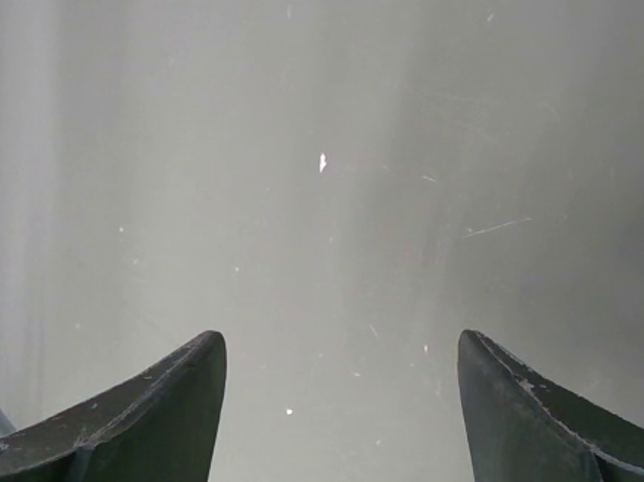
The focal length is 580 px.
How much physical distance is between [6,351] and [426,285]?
41.5 centimetres

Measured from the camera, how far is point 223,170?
26.0cm

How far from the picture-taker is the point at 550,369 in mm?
164

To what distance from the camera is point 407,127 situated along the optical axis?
19.1 cm

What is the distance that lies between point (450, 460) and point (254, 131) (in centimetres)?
14.9

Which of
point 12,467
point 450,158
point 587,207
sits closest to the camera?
point 12,467

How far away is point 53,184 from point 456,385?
0.995 ft

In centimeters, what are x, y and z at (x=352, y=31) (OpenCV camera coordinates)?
(1.1, -7.3, 20.3)

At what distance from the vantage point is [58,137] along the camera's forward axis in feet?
1.212

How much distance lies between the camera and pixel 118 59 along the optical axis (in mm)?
310

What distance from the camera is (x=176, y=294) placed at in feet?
0.975

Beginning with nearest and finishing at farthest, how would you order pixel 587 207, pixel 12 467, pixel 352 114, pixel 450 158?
pixel 12 467 < pixel 587 207 < pixel 450 158 < pixel 352 114

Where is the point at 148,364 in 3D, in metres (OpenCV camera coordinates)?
(-0.096, 0.069, 0.323)

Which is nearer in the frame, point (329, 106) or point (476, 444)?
point (476, 444)

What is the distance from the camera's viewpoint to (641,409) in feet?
0.483

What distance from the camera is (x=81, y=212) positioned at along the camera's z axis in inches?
14.13

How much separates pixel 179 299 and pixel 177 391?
7.58 inches

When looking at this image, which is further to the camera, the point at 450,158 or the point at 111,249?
the point at 111,249

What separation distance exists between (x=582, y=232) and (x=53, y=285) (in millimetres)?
354

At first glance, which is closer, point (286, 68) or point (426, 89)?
point (426, 89)

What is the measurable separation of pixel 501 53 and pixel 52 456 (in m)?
0.151

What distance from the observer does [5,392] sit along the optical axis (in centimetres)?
49.2

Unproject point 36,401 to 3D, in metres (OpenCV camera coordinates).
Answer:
(-0.218, 0.123, 0.445)
